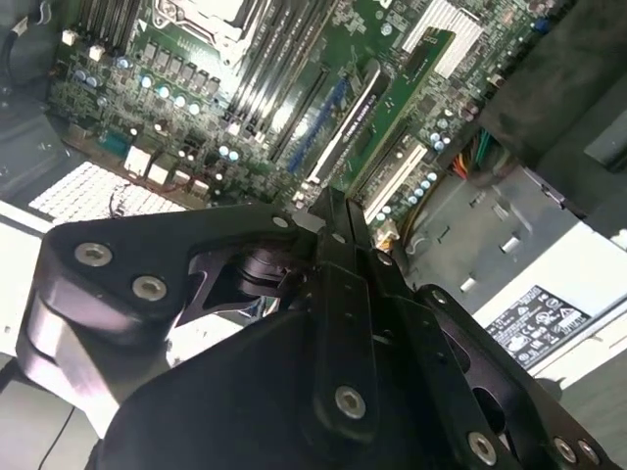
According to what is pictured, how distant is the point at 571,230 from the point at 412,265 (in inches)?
5.48

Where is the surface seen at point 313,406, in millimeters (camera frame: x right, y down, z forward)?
(0, 28, 63)

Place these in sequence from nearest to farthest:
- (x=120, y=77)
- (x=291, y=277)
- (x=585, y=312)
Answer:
1. (x=291, y=277)
2. (x=585, y=312)
3. (x=120, y=77)

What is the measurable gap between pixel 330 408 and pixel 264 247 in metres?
0.056

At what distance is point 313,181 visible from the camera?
11.22 inches

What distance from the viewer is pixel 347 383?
69mm

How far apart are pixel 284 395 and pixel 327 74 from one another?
280 mm

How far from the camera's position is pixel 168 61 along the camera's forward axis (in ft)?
0.985

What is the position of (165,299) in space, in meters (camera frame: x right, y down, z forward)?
(-0.028, 0.013, 0.073)

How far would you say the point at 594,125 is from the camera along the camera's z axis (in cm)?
20.0

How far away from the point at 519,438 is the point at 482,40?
28.9cm

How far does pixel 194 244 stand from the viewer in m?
0.091

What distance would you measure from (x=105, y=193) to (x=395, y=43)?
247mm

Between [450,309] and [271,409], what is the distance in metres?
0.073

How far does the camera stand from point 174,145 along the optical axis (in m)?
0.340

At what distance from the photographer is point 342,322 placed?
0.274ft

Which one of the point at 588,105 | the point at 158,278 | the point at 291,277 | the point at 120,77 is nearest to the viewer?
the point at 158,278

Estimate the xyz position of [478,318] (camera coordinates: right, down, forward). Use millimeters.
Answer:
(105, 55, 244)

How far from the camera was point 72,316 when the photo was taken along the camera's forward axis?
0.071 meters

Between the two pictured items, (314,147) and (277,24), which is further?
(314,147)

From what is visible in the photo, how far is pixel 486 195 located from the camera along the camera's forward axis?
0.943 feet

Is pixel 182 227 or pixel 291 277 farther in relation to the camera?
pixel 291 277
